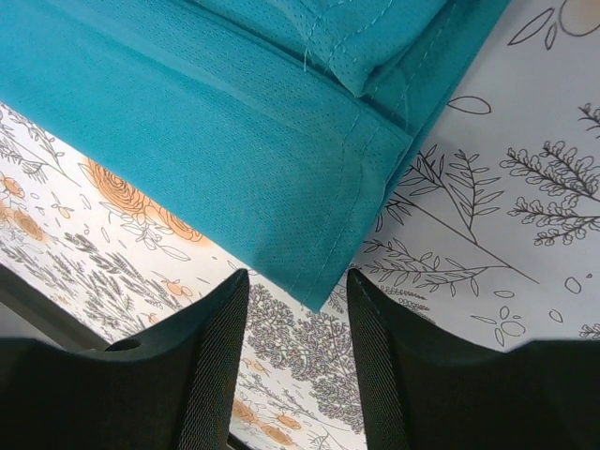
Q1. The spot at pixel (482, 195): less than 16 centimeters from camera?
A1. Yes

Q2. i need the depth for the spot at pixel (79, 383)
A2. 4.1 centimeters from the camera.

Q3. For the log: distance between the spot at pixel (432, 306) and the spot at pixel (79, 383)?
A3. Roughly 13.4 centimeters.

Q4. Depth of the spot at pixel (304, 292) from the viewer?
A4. Looks like 15.0 centimeters.

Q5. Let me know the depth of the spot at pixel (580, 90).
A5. Estimated at 8.8 centimeters.

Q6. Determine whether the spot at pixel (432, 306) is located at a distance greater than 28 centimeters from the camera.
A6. No

